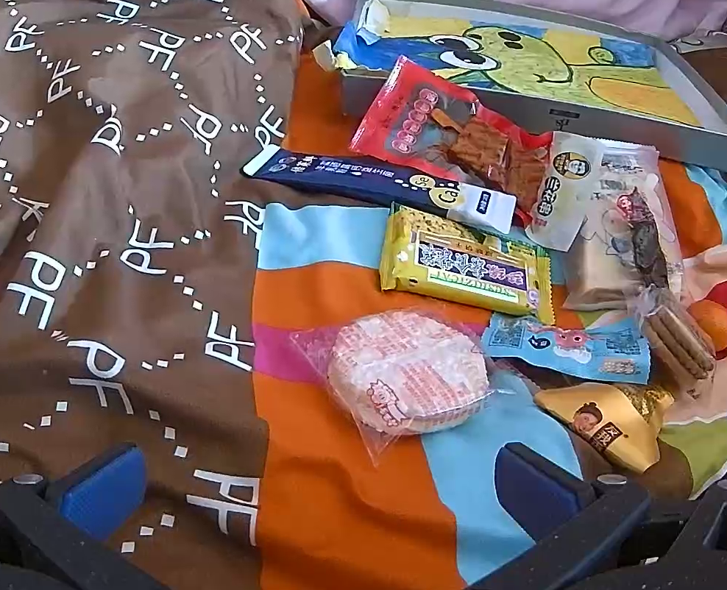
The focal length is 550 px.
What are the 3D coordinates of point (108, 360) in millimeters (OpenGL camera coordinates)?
(-96, -25, -192)

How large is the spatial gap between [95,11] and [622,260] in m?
0.41

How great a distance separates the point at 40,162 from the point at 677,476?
0.38 meters

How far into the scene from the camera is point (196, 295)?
0.838ft

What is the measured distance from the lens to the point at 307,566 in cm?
16.2

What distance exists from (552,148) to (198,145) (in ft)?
0.76

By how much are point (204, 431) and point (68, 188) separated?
144mm

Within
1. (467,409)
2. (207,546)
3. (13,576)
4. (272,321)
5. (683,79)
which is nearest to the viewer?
(13,576)

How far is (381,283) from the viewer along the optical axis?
0.31 meters

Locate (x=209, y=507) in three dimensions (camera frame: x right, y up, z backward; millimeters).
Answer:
(-51, -71, -169)

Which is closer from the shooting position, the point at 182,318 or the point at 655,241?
the point at 182,318

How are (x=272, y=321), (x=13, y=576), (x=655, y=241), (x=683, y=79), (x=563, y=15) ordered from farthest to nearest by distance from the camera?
(x=563, y=15), (x=683, y=79), (x=655, y=241), (x=272, y=321), (x=13, y=576)

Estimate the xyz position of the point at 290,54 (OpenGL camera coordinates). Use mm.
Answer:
(-53, 184, -390)

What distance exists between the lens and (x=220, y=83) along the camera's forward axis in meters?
0.34

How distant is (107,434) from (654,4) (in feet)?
2.38

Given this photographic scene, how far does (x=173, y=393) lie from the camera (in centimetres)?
19.8

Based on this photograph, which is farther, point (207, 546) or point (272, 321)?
point (272, 321)

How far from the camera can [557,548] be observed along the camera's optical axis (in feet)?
0.24

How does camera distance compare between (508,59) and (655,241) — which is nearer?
(655,241)

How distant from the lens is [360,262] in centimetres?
31.3

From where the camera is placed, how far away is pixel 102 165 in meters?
0.26

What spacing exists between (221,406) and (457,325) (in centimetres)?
13.6

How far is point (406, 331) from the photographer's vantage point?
263 millimetres
